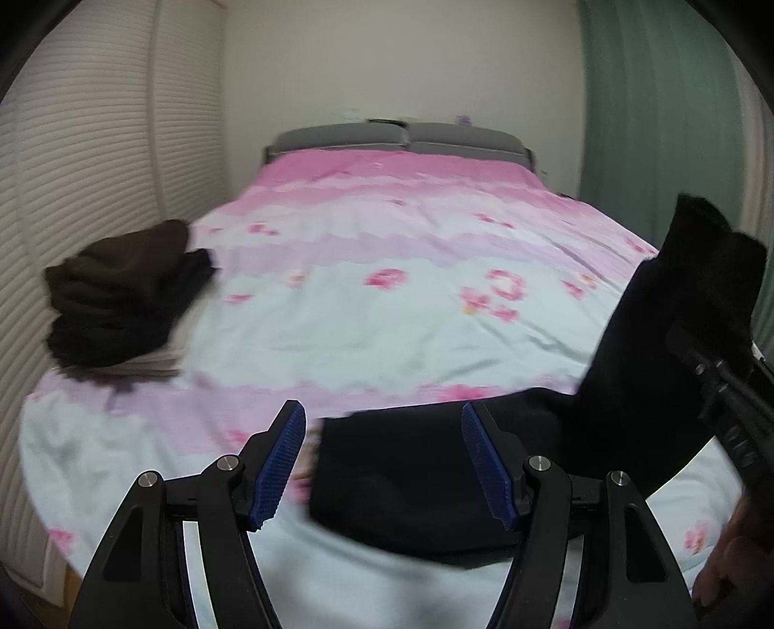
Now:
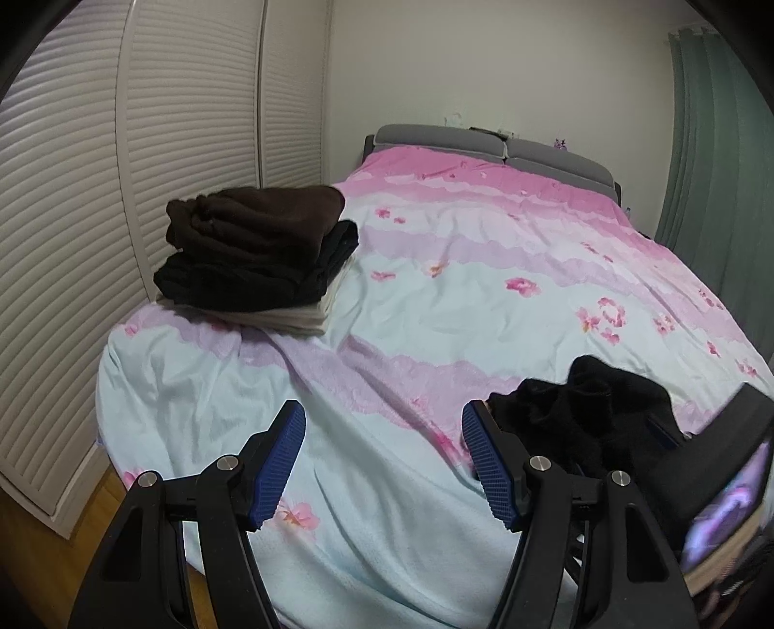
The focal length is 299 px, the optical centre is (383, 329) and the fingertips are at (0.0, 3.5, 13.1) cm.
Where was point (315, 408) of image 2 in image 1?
[160, 453]
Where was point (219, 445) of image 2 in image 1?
[97, 497]
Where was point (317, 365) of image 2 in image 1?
[167, 407]
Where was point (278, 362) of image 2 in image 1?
[139, 410]
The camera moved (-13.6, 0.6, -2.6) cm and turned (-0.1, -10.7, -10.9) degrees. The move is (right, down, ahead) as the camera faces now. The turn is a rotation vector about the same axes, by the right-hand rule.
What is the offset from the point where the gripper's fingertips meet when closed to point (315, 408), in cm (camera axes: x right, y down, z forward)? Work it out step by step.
Same point in image 1: (160, 453)
Lens distortion: too large to triangulate
Depth by eye ≈ 29.9 cm
Right of the camera ≈ -7.0 cm
Down from the camera ≈ 8.3 cm
Offset = (right, down, depth) - fingertips = (-7.0, 8.3, 29.9) - (0.0, 3.5, 13.1) = (-7.0, 4.8, 16.8) cm
Between the fingers? no
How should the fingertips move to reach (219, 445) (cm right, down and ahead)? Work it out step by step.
Same point in image 1: (97, 497)
Lens distortion: too large to triangulate
Depth by eye ≈ 24.5 cm
Right of the camera ≈ -16.1 cm
Down from the camera ≈ 11.4 cm
Offset = (right, down, depth) - fingertips = (-16.1, 11.4, 24.5) - (0.0, 3.5, 13.1) = (-16.1, 7.9, 11.4) cm
Between the fingers? no
